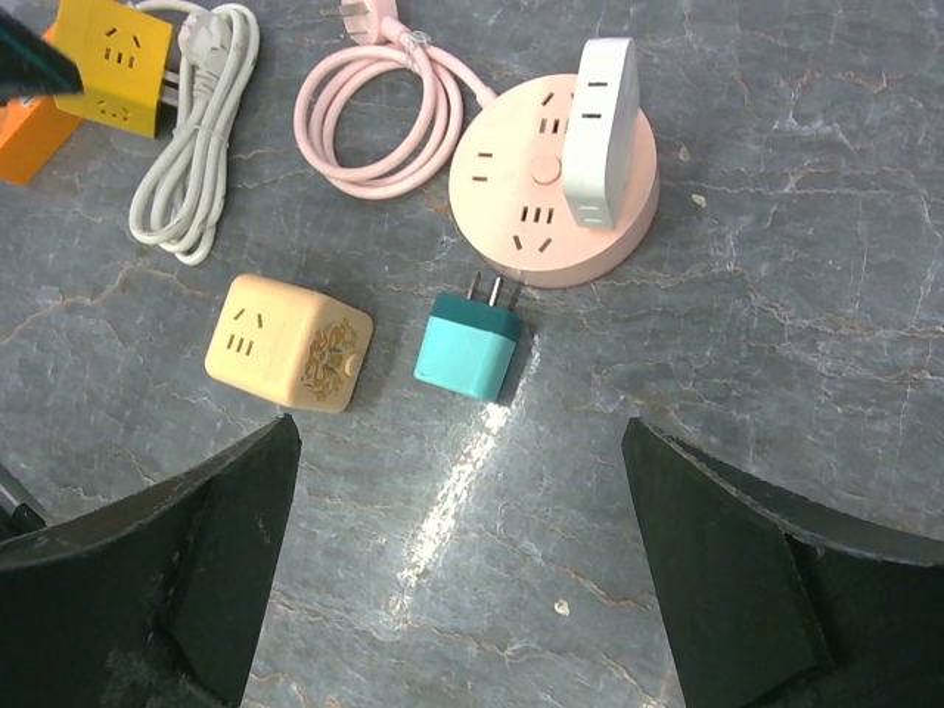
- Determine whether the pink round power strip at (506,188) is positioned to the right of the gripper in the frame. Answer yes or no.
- Yes
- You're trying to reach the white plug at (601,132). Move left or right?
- Right
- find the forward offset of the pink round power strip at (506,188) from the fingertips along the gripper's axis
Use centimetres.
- About 16.3 cm
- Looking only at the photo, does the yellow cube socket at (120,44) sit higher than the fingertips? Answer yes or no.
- Yes
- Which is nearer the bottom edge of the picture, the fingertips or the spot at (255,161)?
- The fingertips
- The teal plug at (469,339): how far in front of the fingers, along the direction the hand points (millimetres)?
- About 104 mm
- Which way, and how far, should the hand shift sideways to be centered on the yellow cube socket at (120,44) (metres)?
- Left 0.213 m
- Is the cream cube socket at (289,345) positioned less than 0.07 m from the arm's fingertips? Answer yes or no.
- No
